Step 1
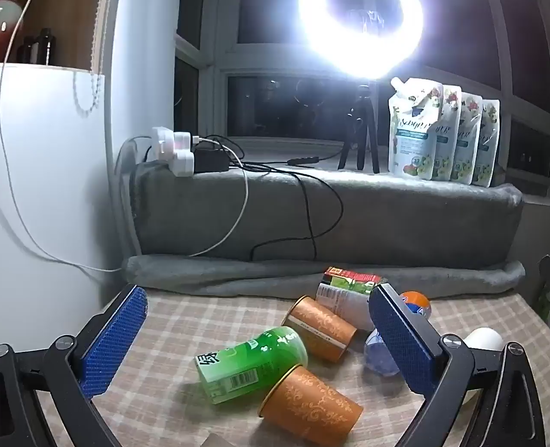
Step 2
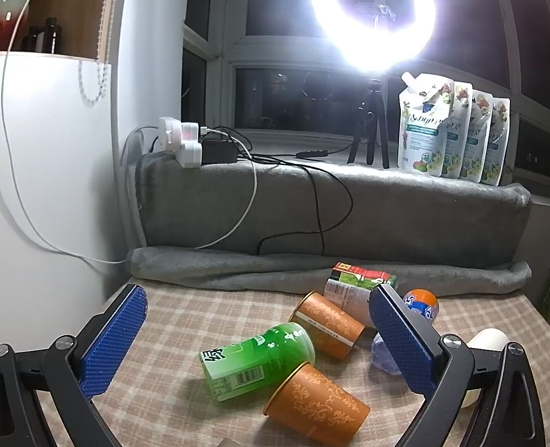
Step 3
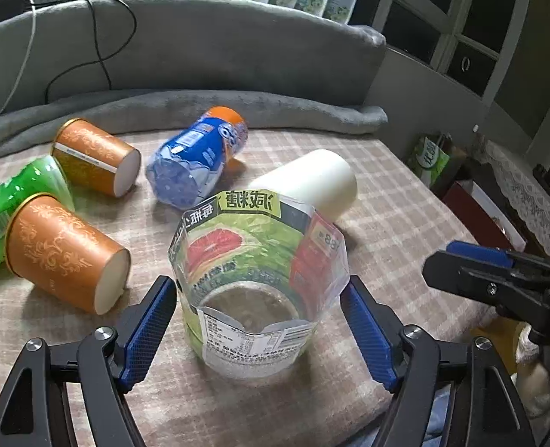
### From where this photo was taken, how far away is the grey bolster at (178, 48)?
295 mm.

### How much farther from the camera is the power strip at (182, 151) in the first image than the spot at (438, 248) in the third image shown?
106 mm.

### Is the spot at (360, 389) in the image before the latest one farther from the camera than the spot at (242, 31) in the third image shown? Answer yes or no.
No.

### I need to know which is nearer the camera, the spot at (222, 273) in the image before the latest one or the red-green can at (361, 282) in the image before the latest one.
The red-green can at (361, 282) in the image before the latest one.

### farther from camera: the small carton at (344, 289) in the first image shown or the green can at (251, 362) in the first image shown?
The small carton.

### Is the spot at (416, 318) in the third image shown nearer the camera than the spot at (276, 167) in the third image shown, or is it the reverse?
The spot at (416, 318) in the third image shown.

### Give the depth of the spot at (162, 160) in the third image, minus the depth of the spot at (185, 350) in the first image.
-104 mm.

